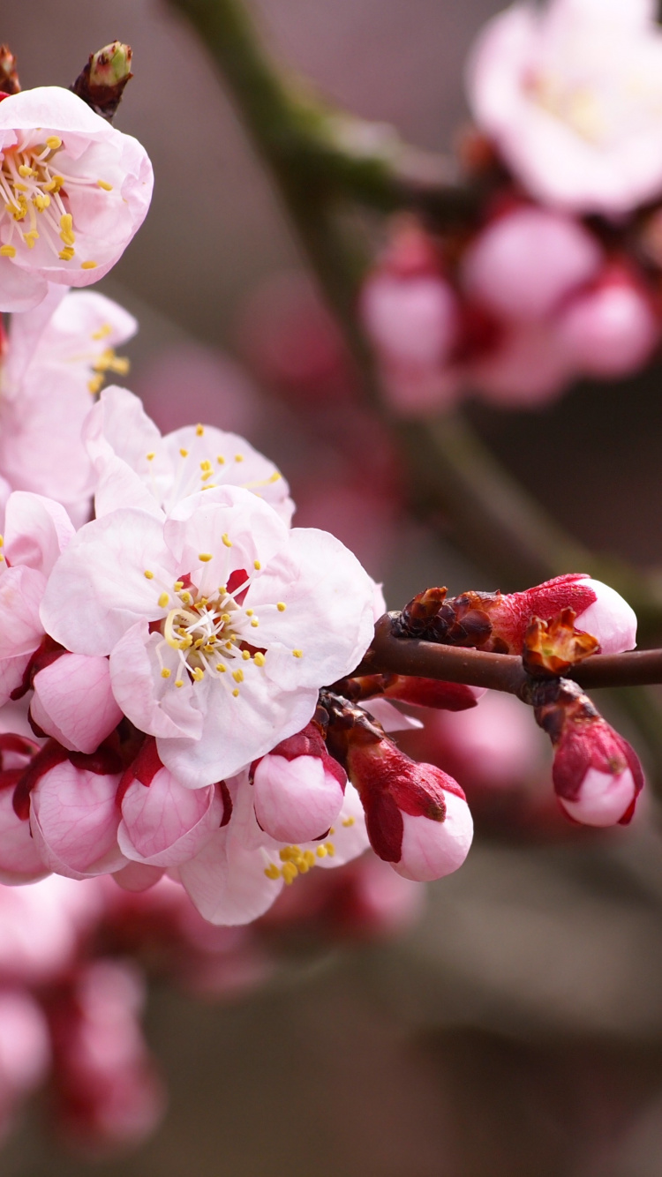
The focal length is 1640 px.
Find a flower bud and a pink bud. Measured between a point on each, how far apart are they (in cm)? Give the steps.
Flower bud: pixel (401, 797), depth ≈ 12.3 cm
Pink bud: pixel (560, 597), depth ≈ 12.3 cm
Difference across the image ≈ 1.9 cm
Depth difference = 12.3 - 12.3 = 0.0 cm
Total distance = √(difference across the image² + depth difference²) = √(1.9² + 0.0²) = 1.9 cm
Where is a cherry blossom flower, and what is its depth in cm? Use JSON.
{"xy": [211, 623], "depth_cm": 12.5}
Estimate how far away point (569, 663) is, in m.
0.118
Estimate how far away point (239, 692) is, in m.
0.123
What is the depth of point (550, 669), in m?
0.117
